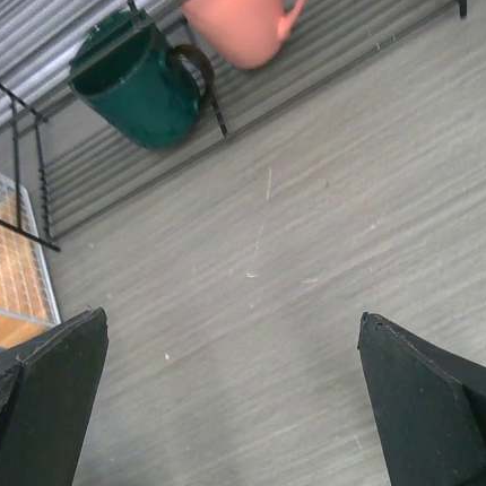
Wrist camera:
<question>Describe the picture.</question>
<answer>Two mugs, one dark green and one pink, rest on a black wire rack over a gray wood-grain surface, with two dark gripper fingers in the foreground.</answer>
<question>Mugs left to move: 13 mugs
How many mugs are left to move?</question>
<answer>13 mugs</answer>
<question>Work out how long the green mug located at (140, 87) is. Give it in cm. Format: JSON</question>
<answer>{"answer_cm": 11.9}</answer>
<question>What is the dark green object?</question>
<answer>It is a mug with a handle.</answer>
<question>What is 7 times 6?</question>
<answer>42</answer>
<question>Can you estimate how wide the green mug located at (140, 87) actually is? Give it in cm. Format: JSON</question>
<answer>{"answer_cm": 8.0}</answer>
